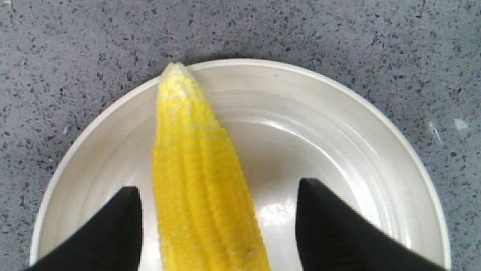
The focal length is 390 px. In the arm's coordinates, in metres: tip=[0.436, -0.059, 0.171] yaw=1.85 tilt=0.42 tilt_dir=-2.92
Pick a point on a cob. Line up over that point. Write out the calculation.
Cob: pixel (216, 269)
Where the gripper would land: (214, 187)
Gap right in the image ≈ 0.000 m
Gap up in the image ≈ -0.029 m
Image right, in the arm's axes = (cos(yaw), sin(yaw)) = (cos(1.85), sin(1.85)) = (-0.276, 0.961)
Image up, in the arm's axes = (-sin(yaw), cos(yaw)) = (-0.961, -0.276)
Move = gap right × image right + gap up × image up = 0.000 × (-0.276, 0.961) + (-0.029) × (-0.961, -0.276) = (0.028, 0.008) m
New position = tip + move = (0.436, -0.059) + (0.028, 0.008) = (0.464, -0.051) m
Distance to move = √(0.028² + 0.008²) = 0.029 m
Lined up before the move (within 0.02 m)? 0.029 ≥ 0.02, so no
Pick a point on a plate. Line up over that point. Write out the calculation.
Plate: pixel (296, 125)
Where the gripper would land: (214, 187)
Gap right in the image ≈ 0.044 m
Gap up in the image ≈ 0.025 m
Image right, in the arm's axes = (cos(yaw), sin(yaw)) = (cos(1.85), sin(1.85)) = (-0.276, 0.961)
Image up, in the arm's axes = (-sin(yaw), cos(yaw)) = (-0.961, -0.276)
Move = gap right × image right + gap up × image up = 0.044 × (-0.276, 0.961) + 0.025 × (-0.961, -0.276) = (-0.036, 0.035) m
New position = tip + move = (0.436, -0.059) + (-0.036, 0.035) = (0.400, -0.024) m
Distance to move = √((-0.036)² + 0.035²) = 0.050 m
Lined up before the move (within 0.02 m)? 0.050 ≥ 0.02, so no
